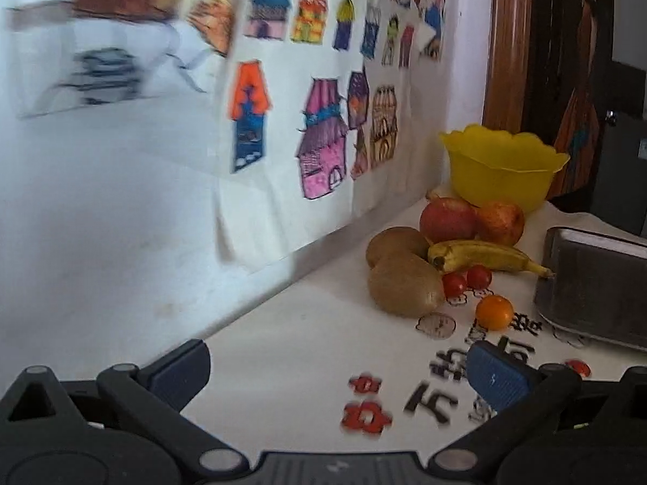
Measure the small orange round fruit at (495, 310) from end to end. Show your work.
Physical size ≈ 3.1 cm
Opposite edges: (485, 329), (503, 297)
Apparent size = √((503 − 485)² + (329 − 297)²) = 37 px
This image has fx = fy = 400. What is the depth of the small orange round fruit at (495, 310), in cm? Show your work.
Distance from the camera = focal length × physical size ÷ apparent size = 400 × 3.1 ÷ 37 = 33.5 cm
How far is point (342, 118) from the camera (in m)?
0.39
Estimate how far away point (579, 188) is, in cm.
129.5
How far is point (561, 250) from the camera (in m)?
0.50
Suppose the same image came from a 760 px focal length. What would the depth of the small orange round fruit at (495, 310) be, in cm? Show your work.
Distance from the camera = focal length × physical size ÷ apparent size = 760 × 3.1 ÷ 37 = 63.7 cm
